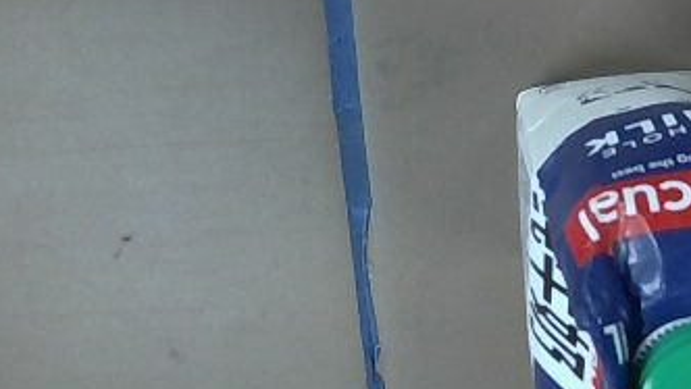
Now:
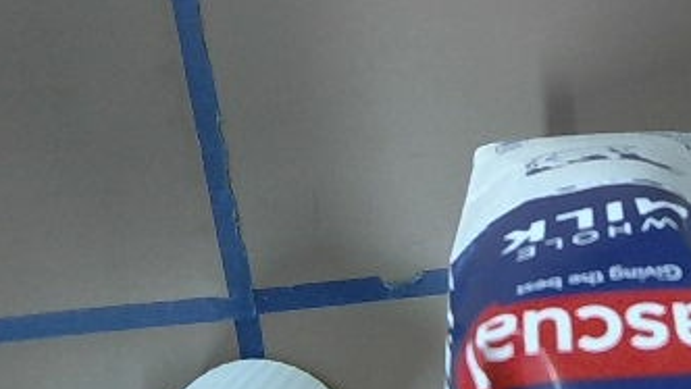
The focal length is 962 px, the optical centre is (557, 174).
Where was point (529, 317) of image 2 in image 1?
moved
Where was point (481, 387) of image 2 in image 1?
moved
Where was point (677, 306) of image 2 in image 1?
moved
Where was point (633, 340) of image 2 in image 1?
moved
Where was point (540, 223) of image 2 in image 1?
moved
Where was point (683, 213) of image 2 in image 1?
moved
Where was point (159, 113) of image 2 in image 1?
out of view
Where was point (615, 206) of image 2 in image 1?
moved
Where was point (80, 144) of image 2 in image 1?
out of view
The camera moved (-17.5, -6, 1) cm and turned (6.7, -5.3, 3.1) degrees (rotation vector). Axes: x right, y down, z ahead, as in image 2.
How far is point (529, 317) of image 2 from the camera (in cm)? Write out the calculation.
Same point in image 1: it moved, so can't triangulate
Depth by eye ≈ 15.0 cm
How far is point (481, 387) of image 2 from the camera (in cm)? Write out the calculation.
Same point in image 1: it moved, so can't triangulate
Depth by eye ≈ 14.3 cm
